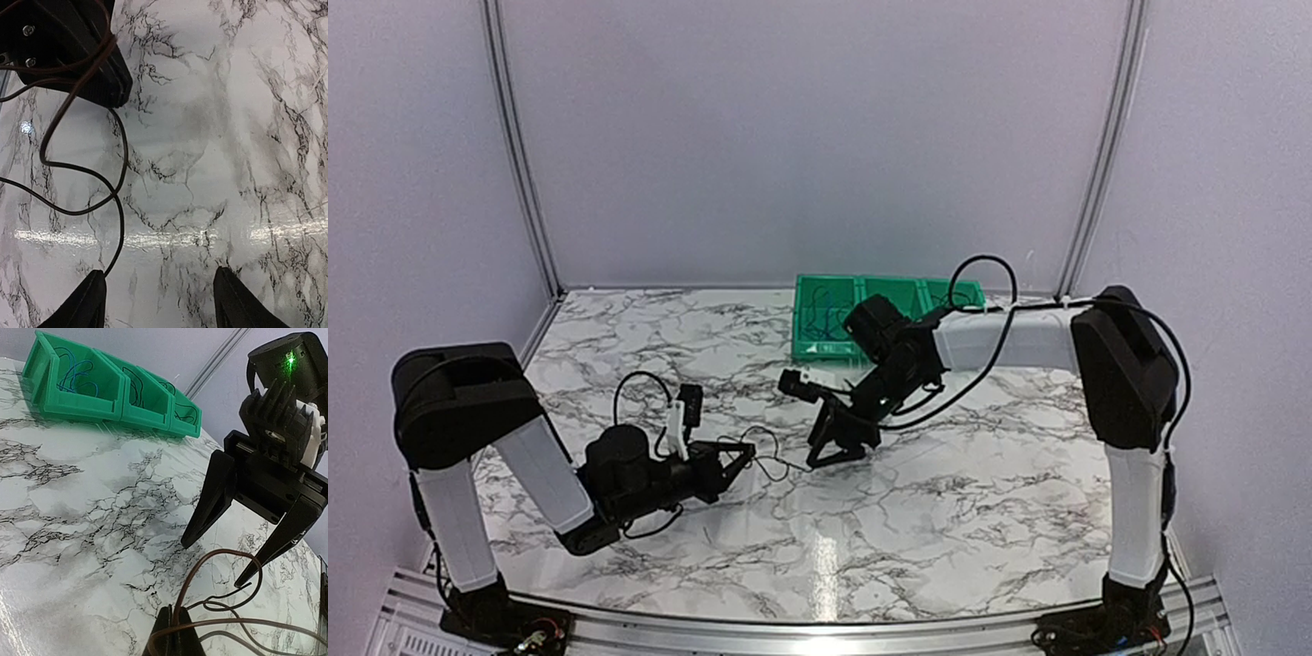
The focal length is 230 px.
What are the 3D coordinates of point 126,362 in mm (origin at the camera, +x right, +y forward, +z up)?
(-82, 433, 274)

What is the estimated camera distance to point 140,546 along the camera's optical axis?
217 millimetres

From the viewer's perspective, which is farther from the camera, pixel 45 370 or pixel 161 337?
pixel 161 337

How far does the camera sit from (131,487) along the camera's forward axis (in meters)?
0.275

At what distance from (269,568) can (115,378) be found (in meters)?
0.381

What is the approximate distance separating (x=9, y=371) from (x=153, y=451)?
29.4 cm

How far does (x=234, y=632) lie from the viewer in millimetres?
197

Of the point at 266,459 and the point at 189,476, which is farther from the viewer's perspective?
the point at 189,476

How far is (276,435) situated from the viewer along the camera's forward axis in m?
0.109

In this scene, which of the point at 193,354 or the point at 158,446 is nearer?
the point at 158,446

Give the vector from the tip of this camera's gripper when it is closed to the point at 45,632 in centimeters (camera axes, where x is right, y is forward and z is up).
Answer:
(-7.9, 2.0, -3.1)

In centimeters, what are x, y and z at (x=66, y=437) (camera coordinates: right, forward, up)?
(-12.3, 26.9, 6.9)

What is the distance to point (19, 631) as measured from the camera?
10.2 centimetres

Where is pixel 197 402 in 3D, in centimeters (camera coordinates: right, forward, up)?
(12.4, 80.7, 33.4)

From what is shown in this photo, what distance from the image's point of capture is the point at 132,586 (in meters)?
0.178

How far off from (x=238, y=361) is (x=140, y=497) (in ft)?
2.308

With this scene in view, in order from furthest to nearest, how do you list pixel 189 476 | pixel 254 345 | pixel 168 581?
pixel 254 345 > pixel 189 476 > pixel 168 581

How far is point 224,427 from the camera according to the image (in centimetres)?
75.7

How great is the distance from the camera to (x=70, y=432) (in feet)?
0.920

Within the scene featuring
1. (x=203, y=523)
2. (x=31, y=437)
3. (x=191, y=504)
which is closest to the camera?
(x=203, y=523)

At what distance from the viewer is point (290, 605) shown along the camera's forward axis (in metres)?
0.293

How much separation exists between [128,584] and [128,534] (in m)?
0.054

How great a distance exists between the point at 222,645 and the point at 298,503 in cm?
14.7

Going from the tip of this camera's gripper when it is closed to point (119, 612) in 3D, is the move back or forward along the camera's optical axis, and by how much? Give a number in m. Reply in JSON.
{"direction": "forward", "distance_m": 0.062}

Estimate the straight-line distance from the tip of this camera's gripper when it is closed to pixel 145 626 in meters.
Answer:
0.082

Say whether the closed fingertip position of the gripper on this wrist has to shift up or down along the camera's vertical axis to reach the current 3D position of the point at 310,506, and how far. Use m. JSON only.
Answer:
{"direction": "up", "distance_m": 0.045}

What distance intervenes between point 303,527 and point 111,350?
1.851 ft
